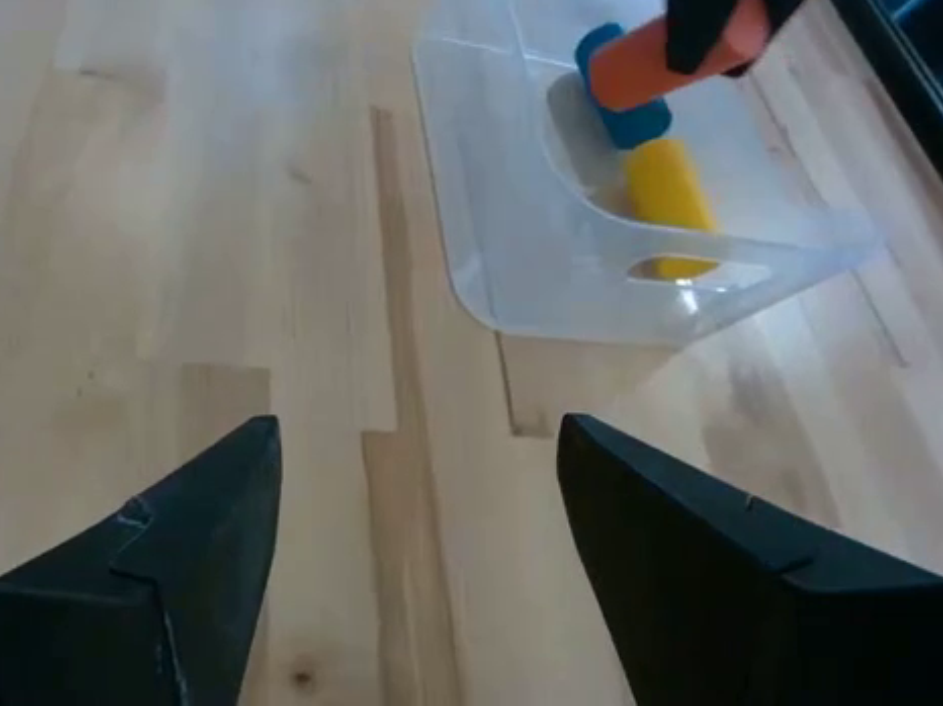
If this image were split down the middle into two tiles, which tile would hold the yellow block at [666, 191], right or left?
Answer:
Right
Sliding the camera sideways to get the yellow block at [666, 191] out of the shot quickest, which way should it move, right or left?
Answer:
Left
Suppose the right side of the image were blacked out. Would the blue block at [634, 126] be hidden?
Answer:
Yes
